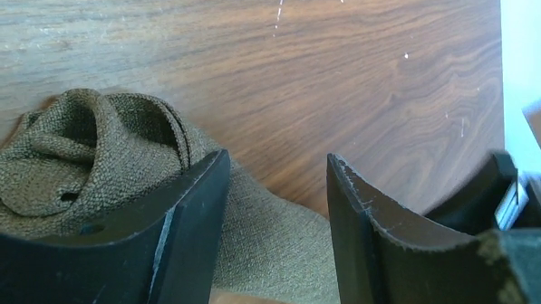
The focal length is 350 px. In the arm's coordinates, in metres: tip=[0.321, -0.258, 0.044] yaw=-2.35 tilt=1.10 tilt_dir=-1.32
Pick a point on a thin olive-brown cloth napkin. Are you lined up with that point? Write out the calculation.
Thin olive-brown cloth napkin: pixel (83, 156)
Where the gripper would land if lowered straight down: (226, 154)
Error right in the picture ~ -0.066 m
Error up in the picture ~ 0.005 m
Picture right, in the arm's axes = (cos(yaw), sin(yaw)) = (cos(-2.35), sin(-2.35)) = (-0.703, -0.711)
Picture up, in the arm's axes = (-sin(yaw), cos(yaw)) = (0.711, -0.703)
Move = error right * picture right + error up * picture up = -0.066 * (-0.703, -0.711) + 0.005 * (0.711, -0.703) = (0.050, 0.043) m
Goal = tip + move = (0.321, -0.258) + (0.050, 0.043) = (0.371, -0.215) m
Distance to move = sqrt(0.050**2 + 0.043**2) = 0.066 m
Lined up (within 0.02 m)? 0.066 >= 0.02, so no
